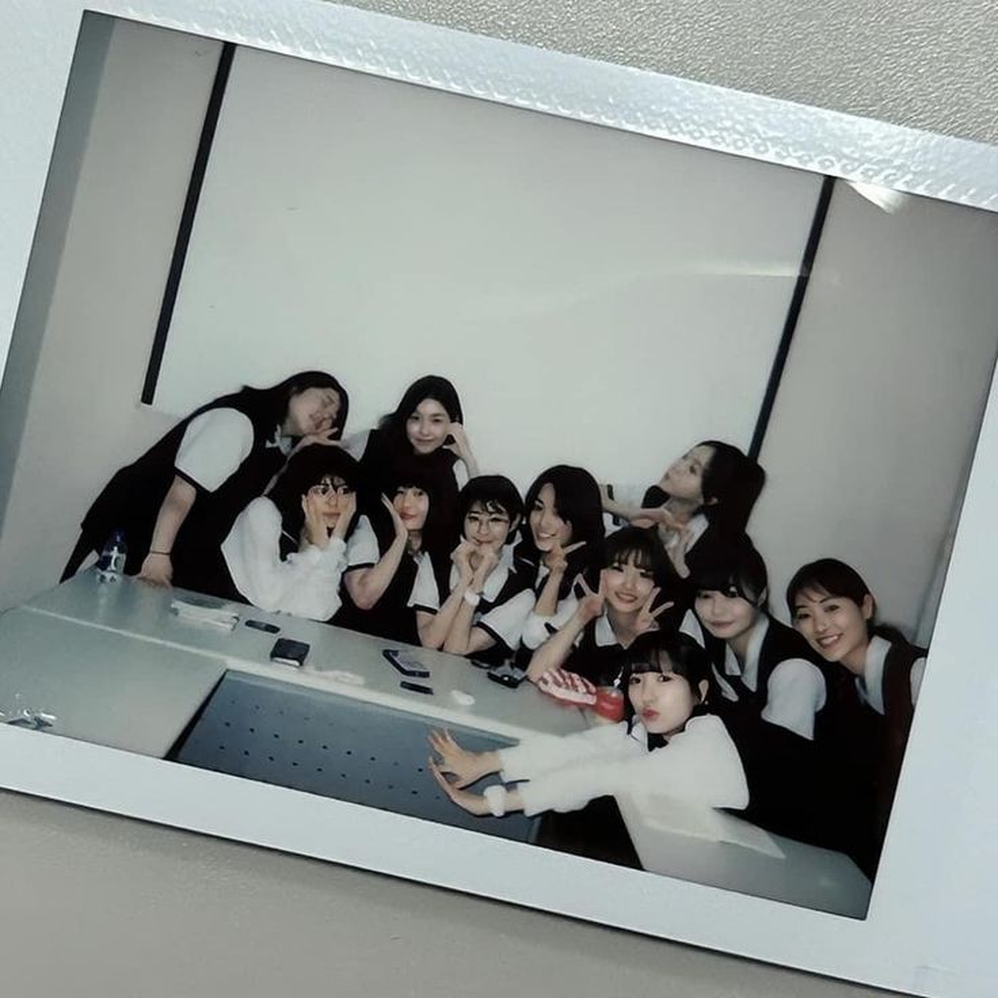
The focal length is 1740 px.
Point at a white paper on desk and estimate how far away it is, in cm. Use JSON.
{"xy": [703, 823], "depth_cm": 289.9}
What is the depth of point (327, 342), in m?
2.891
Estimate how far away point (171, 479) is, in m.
2.918
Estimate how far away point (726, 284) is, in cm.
289.5
